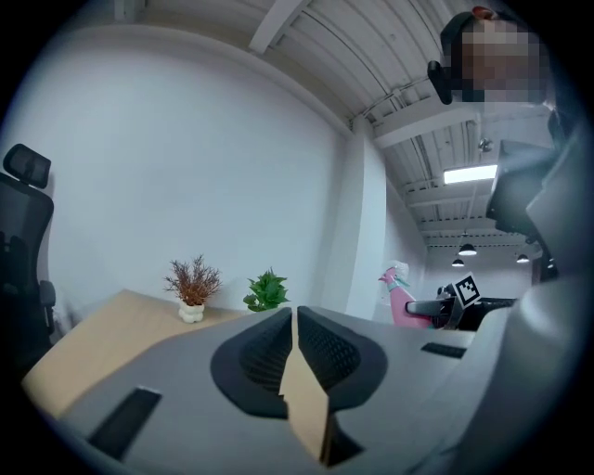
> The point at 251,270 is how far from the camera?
41.4 in
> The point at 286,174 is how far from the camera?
49.6 in
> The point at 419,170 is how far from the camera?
95.6 in
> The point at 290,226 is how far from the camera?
50.9 in
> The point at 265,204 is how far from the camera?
44.6 in
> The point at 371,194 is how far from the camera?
64.2 in
